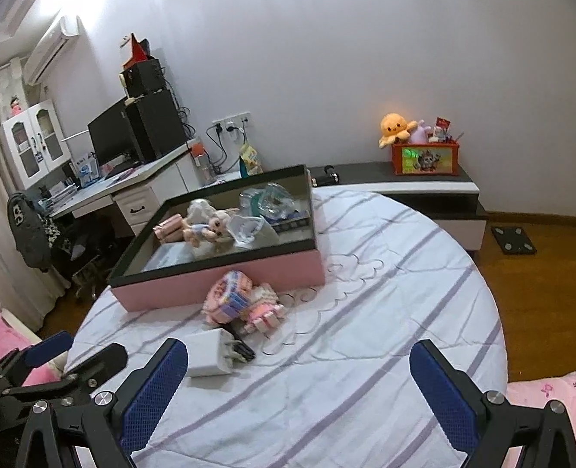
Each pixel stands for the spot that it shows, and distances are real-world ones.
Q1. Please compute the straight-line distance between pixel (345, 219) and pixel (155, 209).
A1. 1.13 m.

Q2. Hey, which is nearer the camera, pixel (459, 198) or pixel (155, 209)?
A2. Pixel (459, 198).

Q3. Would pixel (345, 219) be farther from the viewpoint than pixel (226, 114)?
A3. No.

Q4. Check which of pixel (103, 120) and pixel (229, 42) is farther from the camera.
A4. Pixel (103, 120).

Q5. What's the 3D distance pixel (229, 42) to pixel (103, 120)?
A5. 0.99 m.

